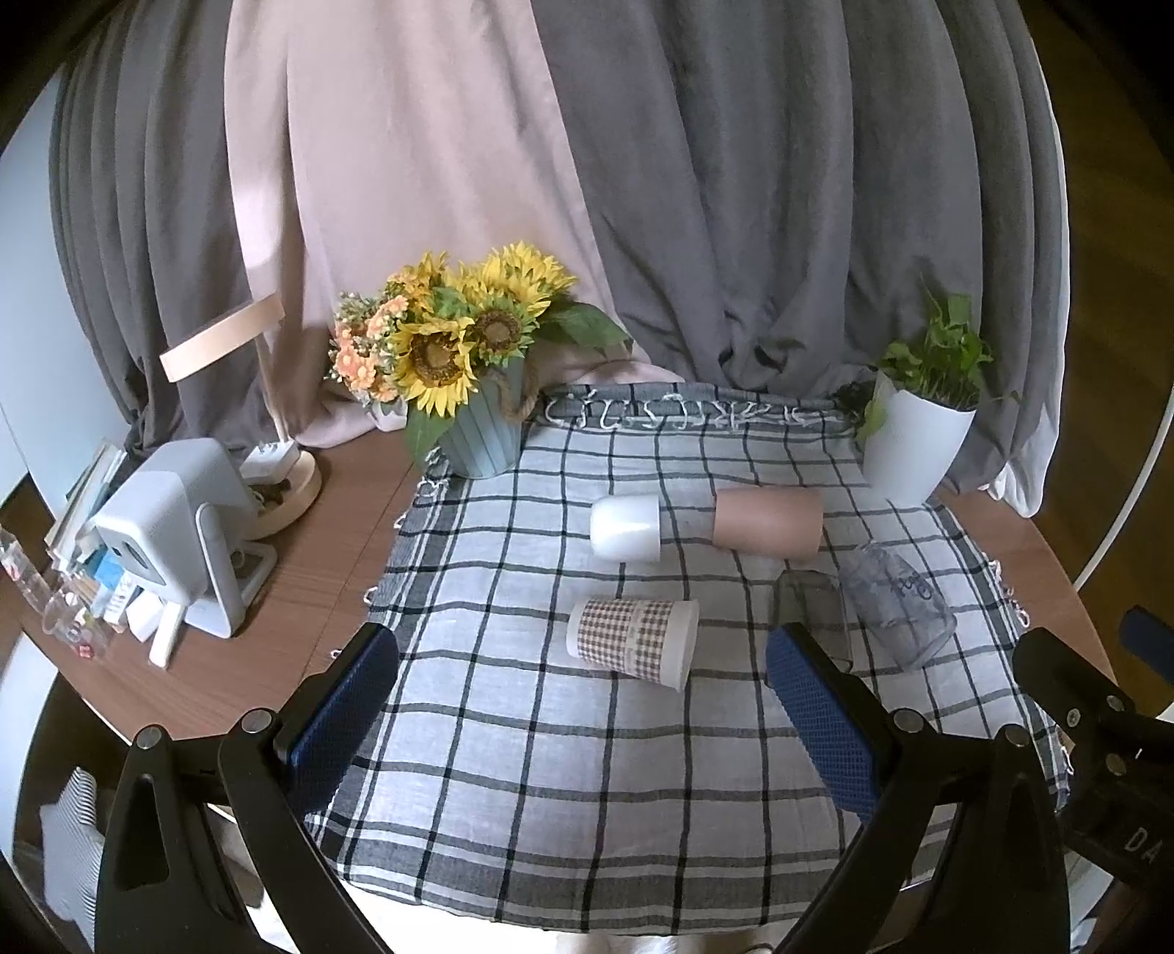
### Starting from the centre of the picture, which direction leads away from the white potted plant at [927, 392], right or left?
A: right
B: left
B

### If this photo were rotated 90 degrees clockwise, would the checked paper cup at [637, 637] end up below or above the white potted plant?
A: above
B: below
A

